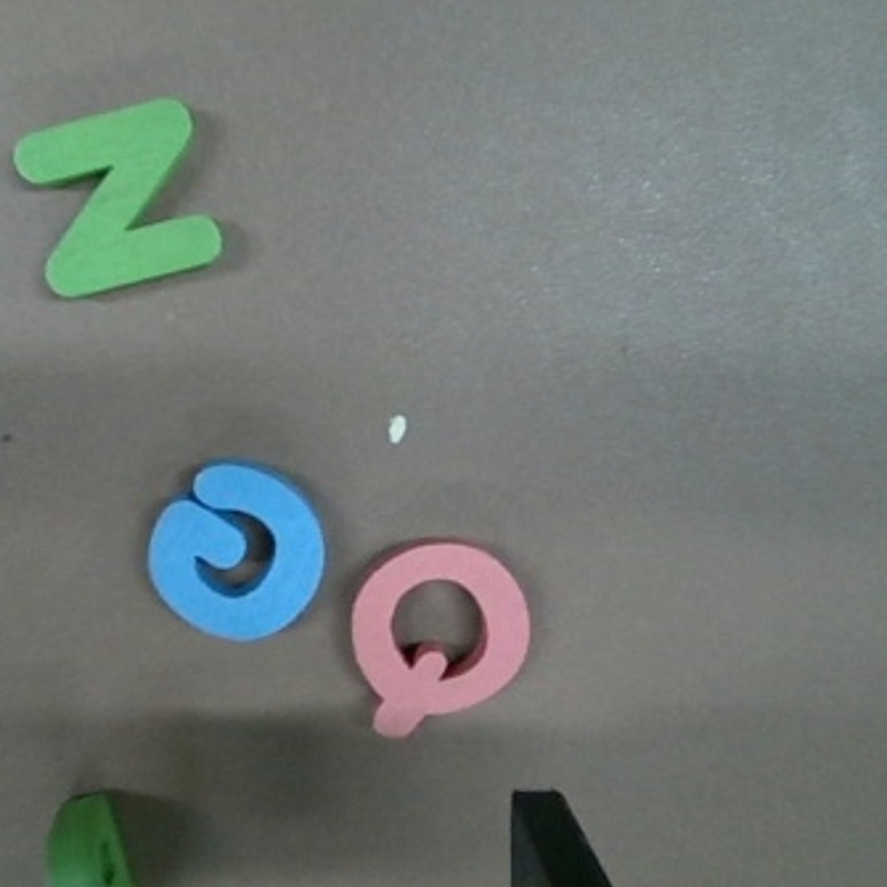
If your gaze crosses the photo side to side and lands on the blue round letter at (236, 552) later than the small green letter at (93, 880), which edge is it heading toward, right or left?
right

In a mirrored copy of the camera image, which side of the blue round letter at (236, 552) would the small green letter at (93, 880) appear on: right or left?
right

